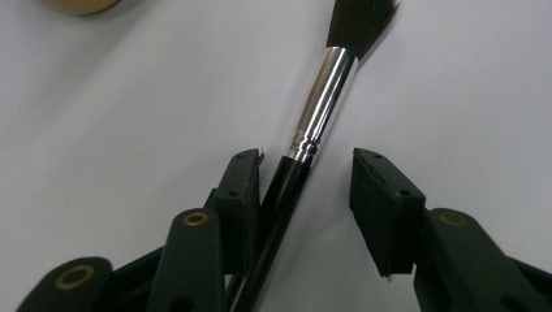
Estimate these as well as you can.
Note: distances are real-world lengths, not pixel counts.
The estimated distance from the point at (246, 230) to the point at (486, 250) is 5.1 cm.
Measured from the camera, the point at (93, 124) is 12.0 cm away.
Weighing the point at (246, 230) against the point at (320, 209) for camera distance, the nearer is the point at (246, 230).
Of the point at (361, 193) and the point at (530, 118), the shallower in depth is the point at (361, 193).
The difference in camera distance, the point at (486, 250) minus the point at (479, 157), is -5.1 cm.
